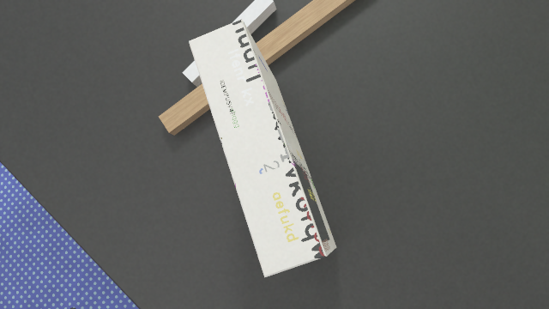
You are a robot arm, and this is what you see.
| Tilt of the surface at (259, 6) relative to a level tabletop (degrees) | 1 |
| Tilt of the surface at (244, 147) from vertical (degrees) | 90 |
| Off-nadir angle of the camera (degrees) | 14 |
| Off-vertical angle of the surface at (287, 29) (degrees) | 90 |
